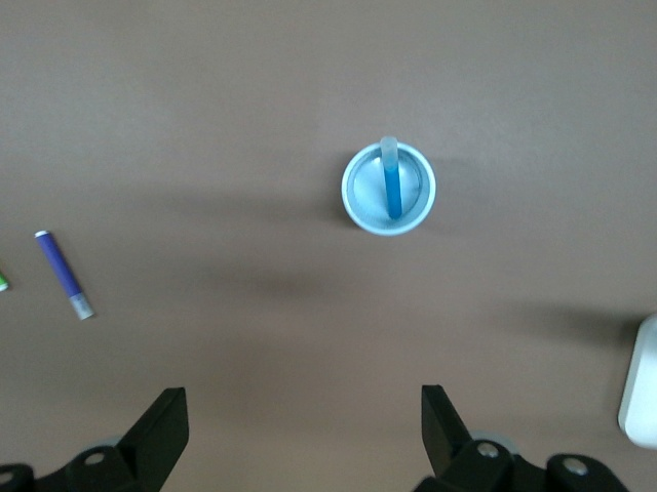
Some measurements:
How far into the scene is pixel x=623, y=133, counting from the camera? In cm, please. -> about 43.5cm
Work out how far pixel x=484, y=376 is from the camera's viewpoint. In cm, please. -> about 50.9cm
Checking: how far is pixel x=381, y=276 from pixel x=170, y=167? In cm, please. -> about 30.0cm
